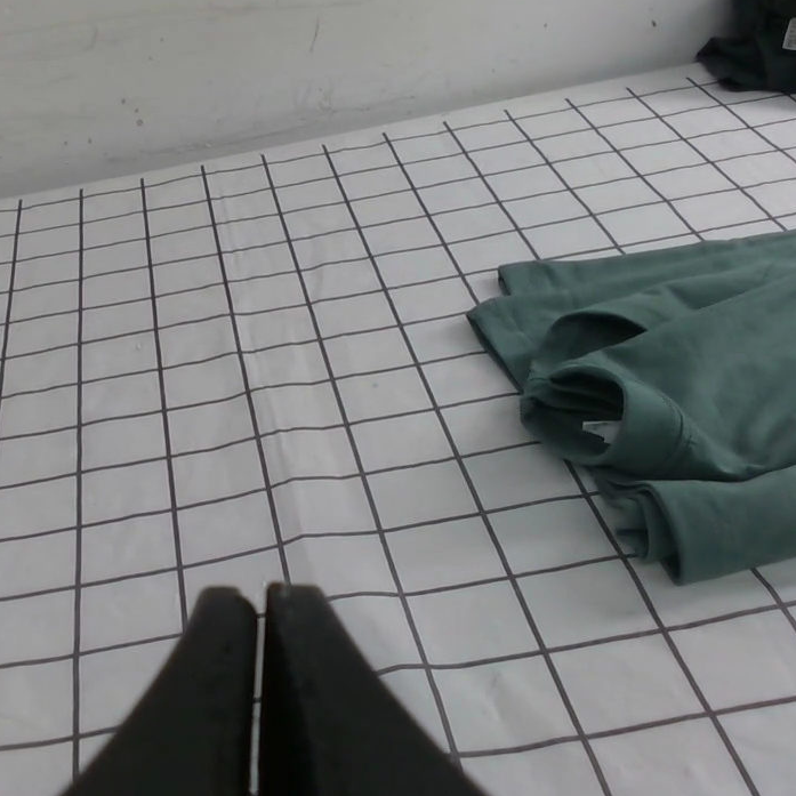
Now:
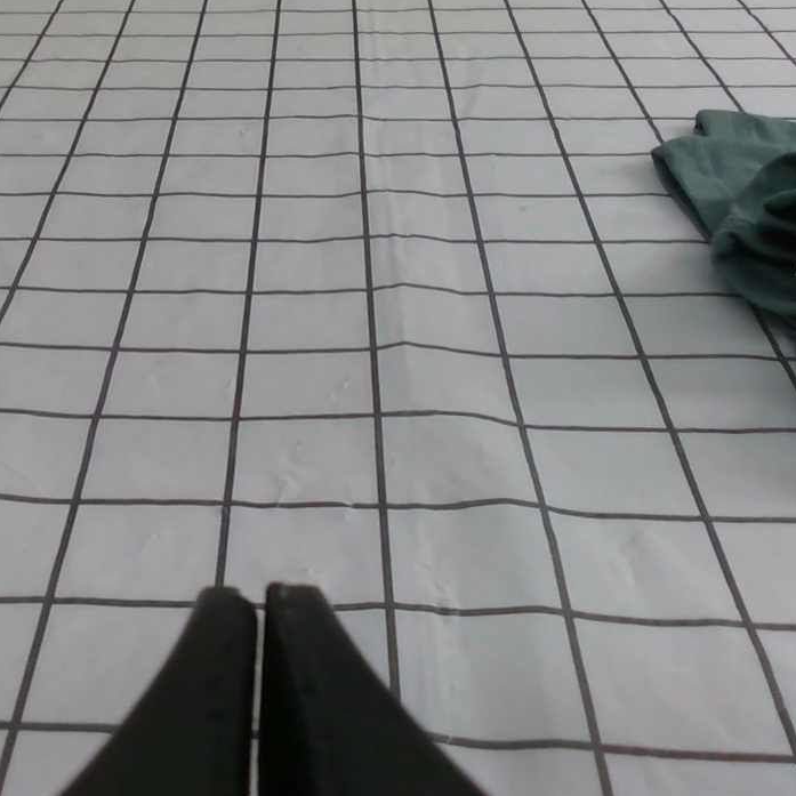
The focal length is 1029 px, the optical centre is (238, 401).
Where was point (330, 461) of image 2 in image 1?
hidden
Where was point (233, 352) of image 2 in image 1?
[172, 569]
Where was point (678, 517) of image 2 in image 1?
[525, 654]
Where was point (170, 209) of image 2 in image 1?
[94, 438]
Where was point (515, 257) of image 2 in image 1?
[376, 434]
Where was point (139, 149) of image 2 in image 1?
[56, 380]
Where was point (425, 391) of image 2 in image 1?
[326, 577]
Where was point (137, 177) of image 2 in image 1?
[61, 410]
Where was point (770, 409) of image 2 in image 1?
[581, 543]
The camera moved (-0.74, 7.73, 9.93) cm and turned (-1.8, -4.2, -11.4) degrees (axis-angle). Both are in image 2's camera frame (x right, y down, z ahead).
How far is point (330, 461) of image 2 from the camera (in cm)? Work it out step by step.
In image 1: hidden, so can't triangulate
Estimated depth ≈ 33.1 cm
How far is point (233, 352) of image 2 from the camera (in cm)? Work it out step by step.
In image 1: (172, 569)
Lens distortion: small
Corrected for the turn = (172, 569) rotated by (1.8, 4.2, 11.4) degrees = (219, 527)
Shift in y = 527 − 352 = 175 px
Pixels from centre = 527 − 401 = 126 px
Depth = (focal length × move down − pixels from centre × move ahead) / shift = (1029 × 7.73 − 126 × 9.93) / 175 = (7954.17 − 1251.18) / 175 = 6702.99 / 175 = 38.3 cm
